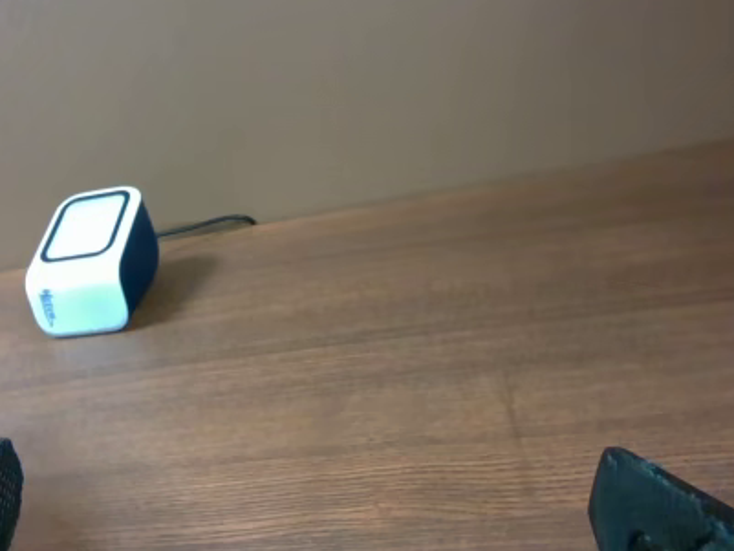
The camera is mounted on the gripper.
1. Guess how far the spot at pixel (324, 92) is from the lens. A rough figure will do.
about 0.56 m
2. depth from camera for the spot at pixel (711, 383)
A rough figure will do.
about 0.34 m
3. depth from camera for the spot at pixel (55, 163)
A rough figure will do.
about 0.58 m
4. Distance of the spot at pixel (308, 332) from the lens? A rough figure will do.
about 0.44 m
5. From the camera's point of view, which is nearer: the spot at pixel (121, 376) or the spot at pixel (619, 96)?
the spot at pixel (121, 376)
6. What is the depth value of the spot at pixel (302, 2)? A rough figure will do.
about 0.52 m
